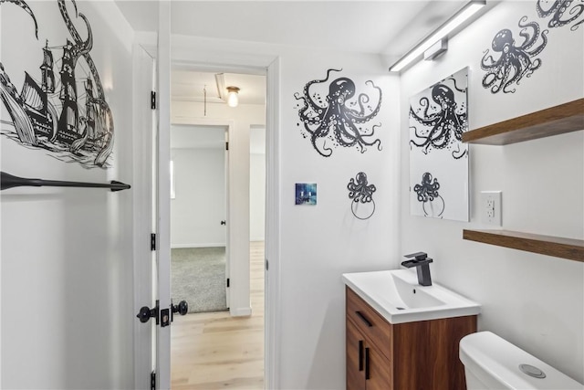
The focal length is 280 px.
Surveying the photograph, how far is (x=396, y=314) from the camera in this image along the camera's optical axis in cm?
121

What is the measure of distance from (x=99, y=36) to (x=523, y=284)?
6.58 feet

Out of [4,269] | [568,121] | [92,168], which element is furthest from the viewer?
[92,168]

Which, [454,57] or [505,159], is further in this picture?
[454,57]

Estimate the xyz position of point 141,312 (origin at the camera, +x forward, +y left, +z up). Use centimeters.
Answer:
(105, 56, -44)

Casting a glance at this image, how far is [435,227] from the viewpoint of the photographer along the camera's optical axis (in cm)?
159

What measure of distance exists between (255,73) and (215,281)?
132 inches

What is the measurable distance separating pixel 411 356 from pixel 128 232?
155cm

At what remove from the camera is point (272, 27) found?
1575 mm

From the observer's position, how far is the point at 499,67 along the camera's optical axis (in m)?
1.20

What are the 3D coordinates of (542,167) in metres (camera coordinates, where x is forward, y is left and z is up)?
(1.03, -0.91, 0.10)

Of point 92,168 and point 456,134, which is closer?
point 92,168

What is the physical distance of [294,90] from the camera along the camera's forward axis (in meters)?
1.79

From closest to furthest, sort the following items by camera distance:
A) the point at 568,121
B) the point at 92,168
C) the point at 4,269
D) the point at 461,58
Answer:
the point at 4,269 < the point at 568,121 < the point at 92,168 < the point at 461,58

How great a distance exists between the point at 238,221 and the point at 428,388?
231 centimetres

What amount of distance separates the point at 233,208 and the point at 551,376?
2.70 metres

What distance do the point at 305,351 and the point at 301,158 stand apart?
1232 mm

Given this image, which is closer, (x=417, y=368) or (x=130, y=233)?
(x=417, y=368)

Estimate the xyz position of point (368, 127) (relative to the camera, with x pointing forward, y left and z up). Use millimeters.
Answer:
(1884, -508, 450)

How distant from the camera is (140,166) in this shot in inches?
63.6

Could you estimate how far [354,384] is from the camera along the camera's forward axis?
5.46 ft

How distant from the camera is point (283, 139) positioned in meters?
1.78

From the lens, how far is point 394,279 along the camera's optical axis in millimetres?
1740
